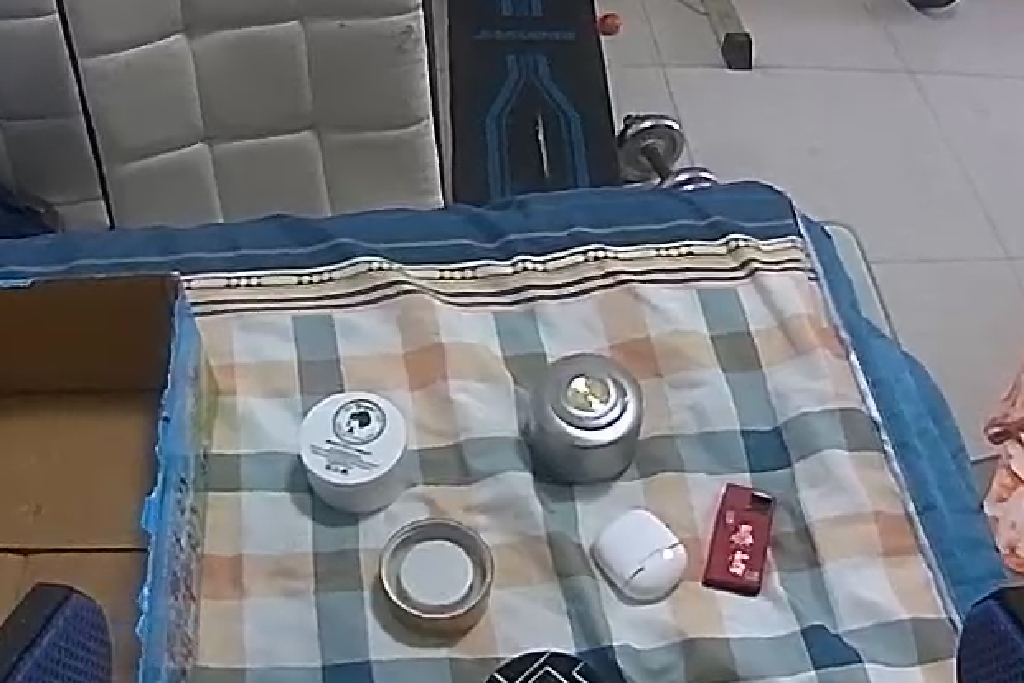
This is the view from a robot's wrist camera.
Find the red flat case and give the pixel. (744, 538)
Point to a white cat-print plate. I can't see the white cat-print plate here.
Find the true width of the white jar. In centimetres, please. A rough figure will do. 7 cm
